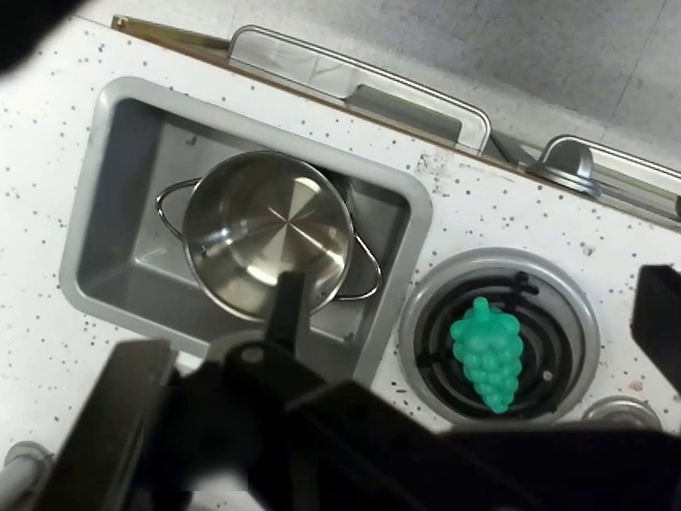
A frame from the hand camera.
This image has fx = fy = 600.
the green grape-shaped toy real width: 47 millimeters
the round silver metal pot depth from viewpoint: 489 millimeters
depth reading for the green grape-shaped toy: 399 millimeters
